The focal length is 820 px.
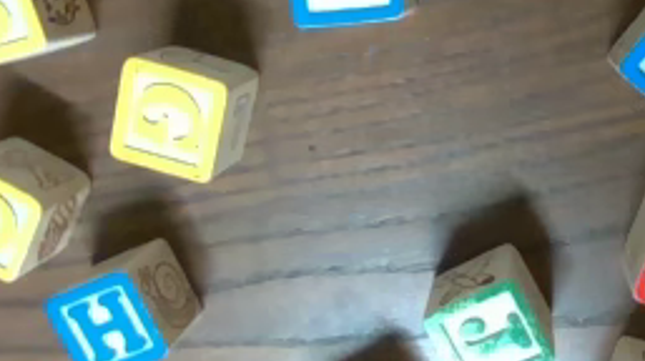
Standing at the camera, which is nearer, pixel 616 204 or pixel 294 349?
pixel 616 204

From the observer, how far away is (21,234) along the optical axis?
0.853 ft

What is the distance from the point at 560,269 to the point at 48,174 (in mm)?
164

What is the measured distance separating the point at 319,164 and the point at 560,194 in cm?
7.7

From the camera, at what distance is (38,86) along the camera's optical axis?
0.280 metres

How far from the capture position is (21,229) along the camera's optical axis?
259 mm

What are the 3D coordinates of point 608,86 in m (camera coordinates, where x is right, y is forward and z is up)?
(0.086, 0.236, 0.029)

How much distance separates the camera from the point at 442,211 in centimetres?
25.9

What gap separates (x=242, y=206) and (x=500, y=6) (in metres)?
0.105

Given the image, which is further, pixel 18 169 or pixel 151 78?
pixel 18 169

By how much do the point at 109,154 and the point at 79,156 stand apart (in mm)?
10

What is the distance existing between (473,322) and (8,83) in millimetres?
167

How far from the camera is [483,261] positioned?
25.1 centimetres

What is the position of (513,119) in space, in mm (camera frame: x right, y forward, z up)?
(59, 246, 19)

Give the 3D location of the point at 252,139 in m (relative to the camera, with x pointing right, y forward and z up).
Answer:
(-0.021, 0.267, 0.013)

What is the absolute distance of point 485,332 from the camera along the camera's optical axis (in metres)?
0.234

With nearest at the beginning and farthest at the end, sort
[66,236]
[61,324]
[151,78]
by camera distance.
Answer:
[151,78], [61,324], [66,236]

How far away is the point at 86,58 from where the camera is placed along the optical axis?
0.273 m

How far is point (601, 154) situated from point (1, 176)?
0.179 metres

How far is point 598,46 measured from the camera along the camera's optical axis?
0.234m

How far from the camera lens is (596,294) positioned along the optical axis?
0.832 feet

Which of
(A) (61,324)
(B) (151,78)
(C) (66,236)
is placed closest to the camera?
(B) (151,78)

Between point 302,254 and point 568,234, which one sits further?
point 302,254
